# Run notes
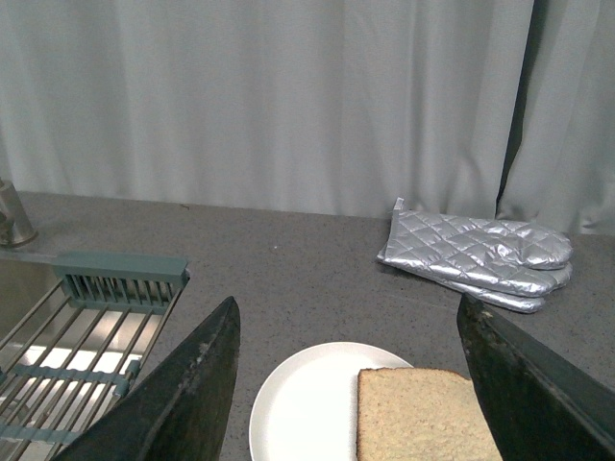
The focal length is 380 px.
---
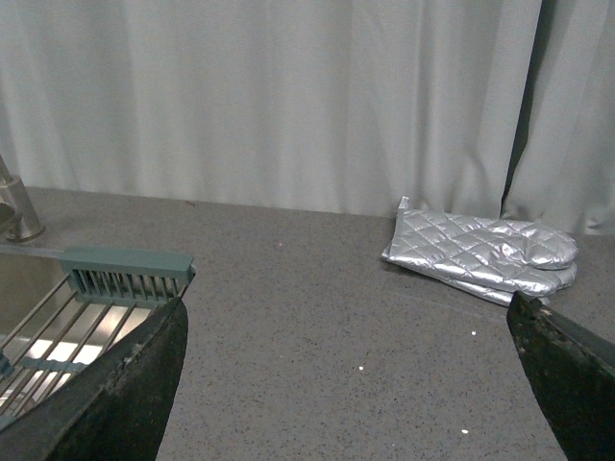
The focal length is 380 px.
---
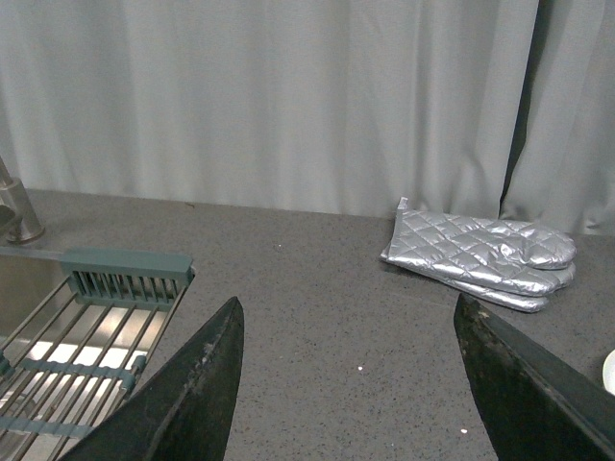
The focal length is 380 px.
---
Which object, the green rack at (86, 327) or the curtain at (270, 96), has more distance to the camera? The curtain
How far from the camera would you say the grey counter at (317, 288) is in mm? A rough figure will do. 518 mm
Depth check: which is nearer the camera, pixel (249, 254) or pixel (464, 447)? Pixel (464, 447)
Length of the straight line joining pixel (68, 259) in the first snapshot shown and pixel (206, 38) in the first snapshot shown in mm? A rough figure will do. 363 mm
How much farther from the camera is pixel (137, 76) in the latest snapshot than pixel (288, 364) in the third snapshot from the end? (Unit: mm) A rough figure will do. 200 mm
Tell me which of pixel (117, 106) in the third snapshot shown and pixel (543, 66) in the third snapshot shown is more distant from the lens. Pixel (117, 106) in the third snapshot shown
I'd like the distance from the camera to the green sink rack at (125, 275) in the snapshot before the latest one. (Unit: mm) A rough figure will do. 495 mm
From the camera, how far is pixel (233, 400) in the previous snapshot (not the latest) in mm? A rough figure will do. 373 mm
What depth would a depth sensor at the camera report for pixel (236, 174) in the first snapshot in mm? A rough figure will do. 664 mm
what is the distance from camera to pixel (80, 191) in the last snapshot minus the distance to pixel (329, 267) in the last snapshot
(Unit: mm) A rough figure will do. 173 mm
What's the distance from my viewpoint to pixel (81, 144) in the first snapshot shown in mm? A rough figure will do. 670 mm
